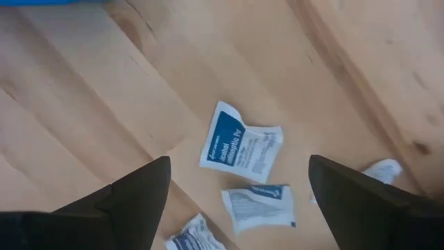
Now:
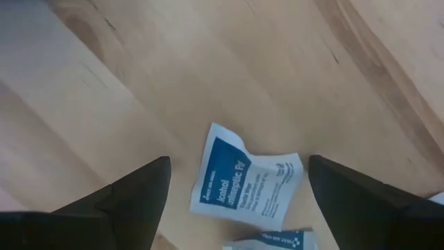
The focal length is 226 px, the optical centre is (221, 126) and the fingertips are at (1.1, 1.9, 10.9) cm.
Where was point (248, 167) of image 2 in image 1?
[243, 133]
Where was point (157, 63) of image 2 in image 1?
[180, 55]
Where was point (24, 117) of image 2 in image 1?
[84, 93]
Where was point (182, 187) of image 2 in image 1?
[193, 147]
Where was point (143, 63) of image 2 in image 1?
[170, 55]
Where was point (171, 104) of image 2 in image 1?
[189, 85]
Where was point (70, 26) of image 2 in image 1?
[121, 27]
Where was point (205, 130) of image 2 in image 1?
[213, 104]
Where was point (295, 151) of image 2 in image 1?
[279, 124]
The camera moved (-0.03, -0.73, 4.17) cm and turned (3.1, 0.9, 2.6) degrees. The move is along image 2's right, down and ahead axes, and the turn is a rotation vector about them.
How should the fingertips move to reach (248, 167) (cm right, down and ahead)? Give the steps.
In image 1: (243, 133)
Lens distortion: small
Corrected for the turn = (243, 133) rotated by (-3.1, -0.9, -2.6) degrees = (240, 144)
Parallax in y = 144 - 167 = -23 px
Pixels from centre = 144 - 126 = 18 px
Depth = (focal length × move down - pixels from centre × move ahead) / parallax = (226 × (-0.73) - 18 × 4.17) / (-23) = (-164.98 - 75.06) / (-23) = -240.04 / (-23) = 10.4 cm
Right of the camera = (x - centre x) × depth / focal length = (248 - 221) × 10.4 / 226 = 1.2 cm
Down from the camera = (y - centre y) × depth / focal length = (167 - 126) × 10.4 / 226 = 1.9 cm
From the fingertips = (right, down, depth) - fingertips = (1.2, 1.9, 10.4) - (1.1, 1.9, 10.9) = (0.1, 0.0, -0.5) cm
Would closing now pinch that exact spot? yes
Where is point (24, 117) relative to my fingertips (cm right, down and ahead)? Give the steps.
In image 1: (84, 93)
Lens distortion: small
Corrected for the turn = (84, 93) rotated by (-3.1, -0.9, -2.6) degrees = (79, 111)
Parallax in x = 79 - 24 = 55 px
Pixels from centre = 79 - 221 = -142 px
Depth = (focal length × move right - pixels from centre × move ahead) / parallax = (226 × (-0.03) - (-142) × 4.17) / 55 = (-6.78 - (-592.14)) / 55 = 585.36 / 55 = 10.6 cm
Right of the camera = (x - centre x) × depth / focal length = (24 - 221) × 10.6 / 226 = -9.2 cm
Down from the camera = (y - centre y) × depth / focal length = (117 - 126) × 10.6 / 226 = -0.4 cm
From the fingertips = (right, down, depth) - fingertips = (-9.2, -0.4, 10.6) - (1.1, 1.9, 10.9) = (-10.3, -2.3, -0.3) cm
Would closing now pinch that exact spot? no
